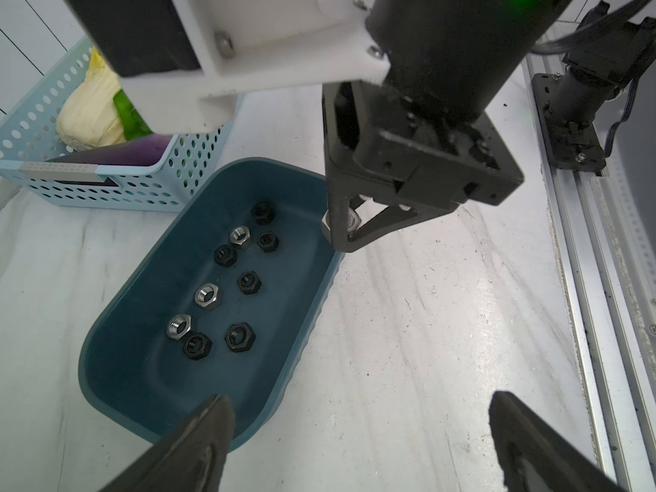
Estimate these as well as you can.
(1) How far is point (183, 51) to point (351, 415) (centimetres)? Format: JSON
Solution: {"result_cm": 25.8}
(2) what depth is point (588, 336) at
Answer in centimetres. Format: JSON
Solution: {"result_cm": 25.8}
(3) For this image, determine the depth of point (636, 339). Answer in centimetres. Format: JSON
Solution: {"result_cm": 25.1}
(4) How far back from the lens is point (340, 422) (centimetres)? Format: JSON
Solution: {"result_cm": 24.1}
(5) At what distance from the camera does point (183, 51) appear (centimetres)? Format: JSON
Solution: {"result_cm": 8.3}
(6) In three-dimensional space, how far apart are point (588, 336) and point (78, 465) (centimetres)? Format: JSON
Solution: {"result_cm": 47.5}
